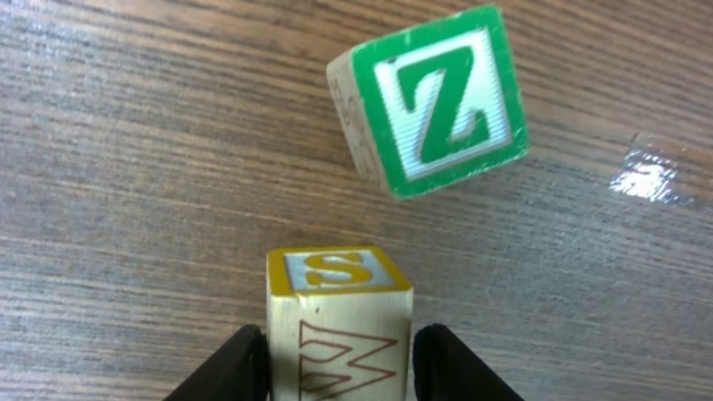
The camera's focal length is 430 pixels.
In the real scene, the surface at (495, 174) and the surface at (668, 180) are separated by six centimetres, point to point.
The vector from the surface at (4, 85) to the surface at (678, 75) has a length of seventeen centimetres.
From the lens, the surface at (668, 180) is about thirteen centimetres away.
